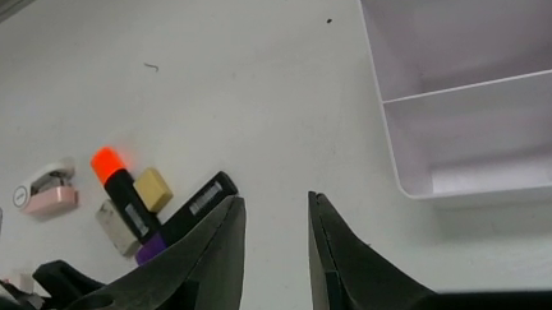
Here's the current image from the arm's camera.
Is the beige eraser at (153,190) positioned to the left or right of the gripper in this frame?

left

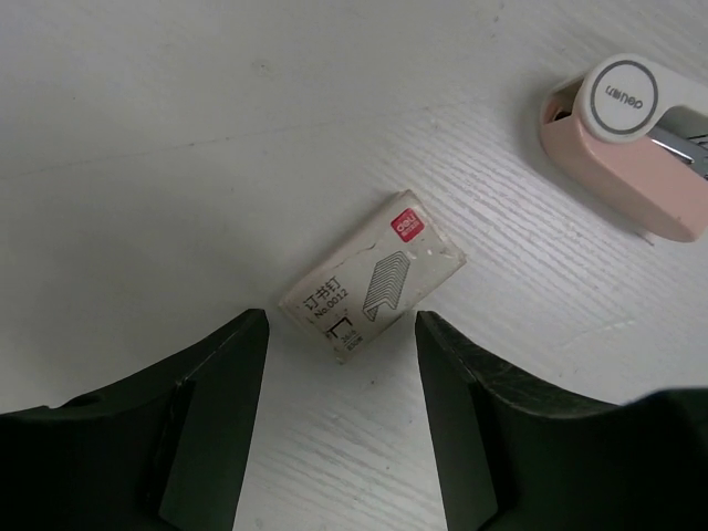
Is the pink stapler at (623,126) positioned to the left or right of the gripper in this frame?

right

